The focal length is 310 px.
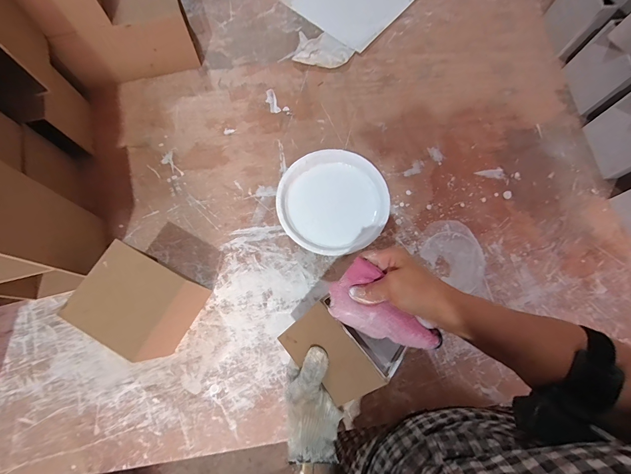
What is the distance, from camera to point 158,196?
53.4 centimetres

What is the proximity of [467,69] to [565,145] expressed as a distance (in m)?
0.240

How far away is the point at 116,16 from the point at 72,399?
0.583 m

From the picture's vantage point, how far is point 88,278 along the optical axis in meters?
0.375

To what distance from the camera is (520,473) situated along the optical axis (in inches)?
7.95

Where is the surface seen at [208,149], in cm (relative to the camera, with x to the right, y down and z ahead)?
(-19.5, -16.0, 56.3)

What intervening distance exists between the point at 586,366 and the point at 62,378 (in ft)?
2.074

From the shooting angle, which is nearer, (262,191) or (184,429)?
(184,429)

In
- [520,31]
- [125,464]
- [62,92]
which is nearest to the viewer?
[125,464]

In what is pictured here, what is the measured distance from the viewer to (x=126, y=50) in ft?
1.757

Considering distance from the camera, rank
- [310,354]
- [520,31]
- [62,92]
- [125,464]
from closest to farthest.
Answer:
1. [310,354]
2. [125,464]
3. [62,92]
4. [520,31]

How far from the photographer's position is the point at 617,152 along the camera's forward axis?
0.536 metres

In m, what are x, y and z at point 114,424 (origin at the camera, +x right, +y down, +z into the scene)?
(-0.280, 0.262, 0.432)

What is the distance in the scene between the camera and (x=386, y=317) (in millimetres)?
321

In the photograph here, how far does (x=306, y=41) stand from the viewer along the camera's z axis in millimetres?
619

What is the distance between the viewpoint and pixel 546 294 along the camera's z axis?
1.635 ft

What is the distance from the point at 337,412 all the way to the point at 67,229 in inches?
16.91

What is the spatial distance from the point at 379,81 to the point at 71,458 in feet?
2.571

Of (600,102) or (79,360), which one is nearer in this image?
(79,360)

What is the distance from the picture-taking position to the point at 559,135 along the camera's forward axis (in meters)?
0.591

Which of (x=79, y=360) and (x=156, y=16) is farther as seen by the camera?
(x=156, y=16)

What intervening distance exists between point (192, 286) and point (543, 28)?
0.870 metres

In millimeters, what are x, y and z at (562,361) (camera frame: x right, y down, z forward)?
(215, 108, 269)
